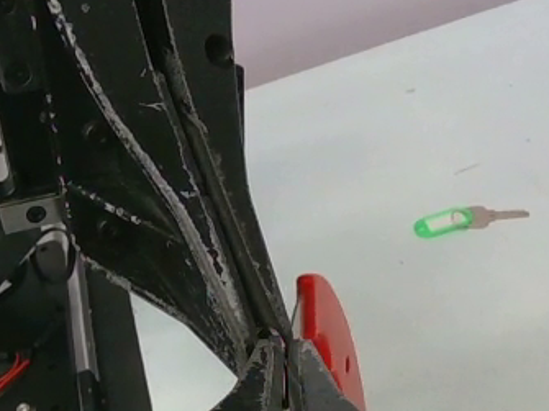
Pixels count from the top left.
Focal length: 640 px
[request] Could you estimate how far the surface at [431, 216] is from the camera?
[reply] Its depth is about 543 millimetres.
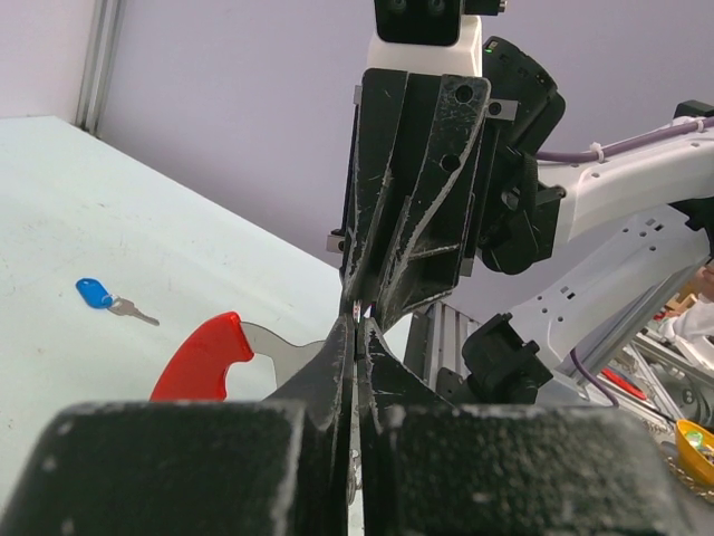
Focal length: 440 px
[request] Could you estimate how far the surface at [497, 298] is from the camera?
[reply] Its depth is about 797 millimetres.
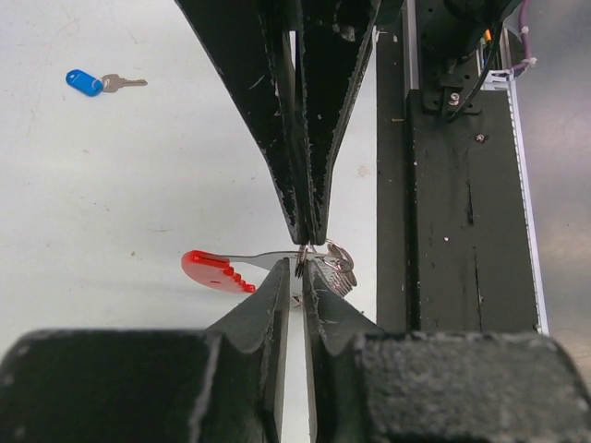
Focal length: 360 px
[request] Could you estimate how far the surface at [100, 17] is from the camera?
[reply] Its depth is about 453 millimetres.
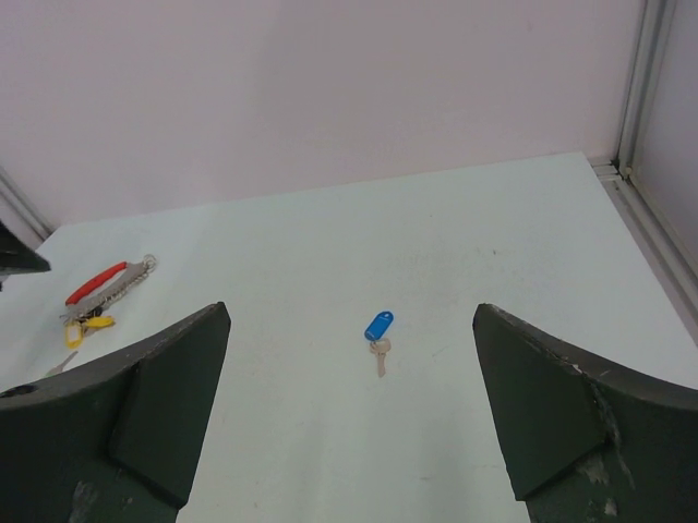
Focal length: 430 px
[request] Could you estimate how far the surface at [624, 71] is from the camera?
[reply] Its depth is about 624 millimetres.
